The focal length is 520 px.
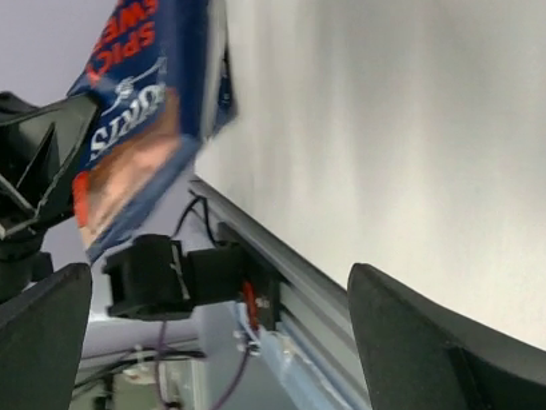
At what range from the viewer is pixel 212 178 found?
72.3 cm

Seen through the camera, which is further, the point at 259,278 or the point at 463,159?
the point at 259,278

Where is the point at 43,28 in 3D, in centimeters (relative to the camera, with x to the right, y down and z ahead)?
(-33.6, -25.8, 73.3)

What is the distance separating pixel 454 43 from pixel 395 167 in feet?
0.26

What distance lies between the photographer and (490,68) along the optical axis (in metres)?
0.23

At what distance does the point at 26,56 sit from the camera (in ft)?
2.40

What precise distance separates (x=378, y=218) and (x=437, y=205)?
0.191 ft

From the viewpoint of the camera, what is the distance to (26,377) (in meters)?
0.10

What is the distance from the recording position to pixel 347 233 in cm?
36.9

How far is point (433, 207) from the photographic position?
27.9 centimetres

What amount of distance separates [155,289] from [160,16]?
345mm

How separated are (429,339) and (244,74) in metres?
0.48

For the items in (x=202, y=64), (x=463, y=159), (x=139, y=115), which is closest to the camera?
(x=202, y=64)

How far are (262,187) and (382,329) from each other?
1.355ft

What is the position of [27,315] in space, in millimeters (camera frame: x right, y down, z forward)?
(-47, 21, 97)

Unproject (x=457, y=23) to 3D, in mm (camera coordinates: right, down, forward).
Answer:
(84, -83, 247)

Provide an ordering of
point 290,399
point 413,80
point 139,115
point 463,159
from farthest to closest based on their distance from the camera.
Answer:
point 290,399, point 413,80, point 463,159, point 139,115

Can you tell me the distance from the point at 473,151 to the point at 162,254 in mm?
360

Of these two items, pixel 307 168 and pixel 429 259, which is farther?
pixel 307 168

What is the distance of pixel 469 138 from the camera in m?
0.25

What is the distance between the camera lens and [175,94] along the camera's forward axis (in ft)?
0.66

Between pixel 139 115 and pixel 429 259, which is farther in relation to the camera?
pixel 429 259

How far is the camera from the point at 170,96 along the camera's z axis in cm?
20.4
